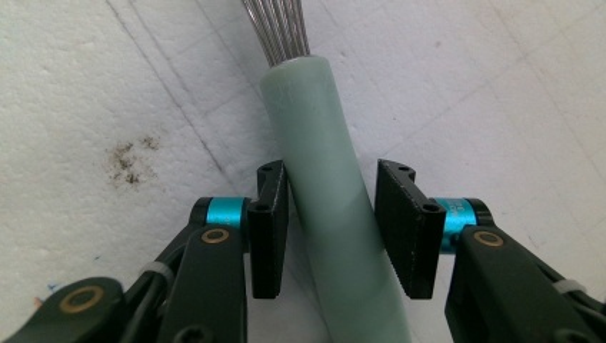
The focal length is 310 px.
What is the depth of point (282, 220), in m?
0.079
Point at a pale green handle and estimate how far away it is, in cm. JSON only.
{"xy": [359, 289], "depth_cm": 8.0}
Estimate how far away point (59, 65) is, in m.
0.103
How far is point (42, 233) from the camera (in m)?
0.100
